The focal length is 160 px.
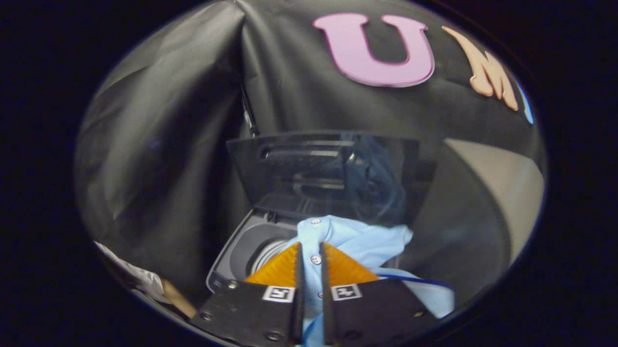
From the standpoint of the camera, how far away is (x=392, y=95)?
32.1cm

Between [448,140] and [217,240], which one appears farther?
[217,240]

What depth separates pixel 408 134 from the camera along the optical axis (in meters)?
0.368

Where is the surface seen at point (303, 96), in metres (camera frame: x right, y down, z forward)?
(-0.017, -0.243, 0.398)

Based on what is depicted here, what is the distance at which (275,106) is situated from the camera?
41.2 cm

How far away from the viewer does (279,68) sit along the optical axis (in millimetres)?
347

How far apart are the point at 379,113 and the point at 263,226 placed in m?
0.433

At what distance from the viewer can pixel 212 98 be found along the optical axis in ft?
0.995

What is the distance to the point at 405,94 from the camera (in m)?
0.302

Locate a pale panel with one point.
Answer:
(506, 192)

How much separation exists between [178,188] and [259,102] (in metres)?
0.337

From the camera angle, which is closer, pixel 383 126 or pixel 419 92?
pixel 419 92

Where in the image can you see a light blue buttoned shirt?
(361, 241)

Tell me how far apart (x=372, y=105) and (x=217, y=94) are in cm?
39.6

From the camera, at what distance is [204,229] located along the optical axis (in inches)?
13.60

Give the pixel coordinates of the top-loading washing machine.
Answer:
(241, 241)

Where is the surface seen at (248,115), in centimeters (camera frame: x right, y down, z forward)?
(-17.9, -19.6, 42.3)

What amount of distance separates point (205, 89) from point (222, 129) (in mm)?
138

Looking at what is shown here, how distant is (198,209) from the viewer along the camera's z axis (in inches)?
13.11
